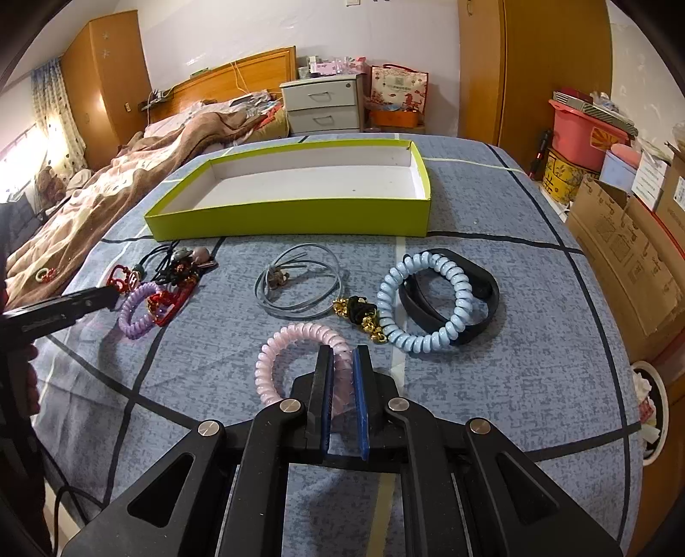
estimated depth of the spot at pixel 130,328: 0.15 metres
farthest of the spot at pixel 394,365 and the spot at pixel 166,93: The spot at pixel 166,93
Euclidean the spot at pixel 265,374–the spot at pixel 394,365: 0.07 metres
distance camera to the spot at pixel 265,374: 0.12 metres
the spot at pixel 479,408 distance from lens: 0.11 metres
camera depth of the spot at pixel 502,123: 0.72 metres
the spot at pixel 425,130 depth estimate: 1.36 metres
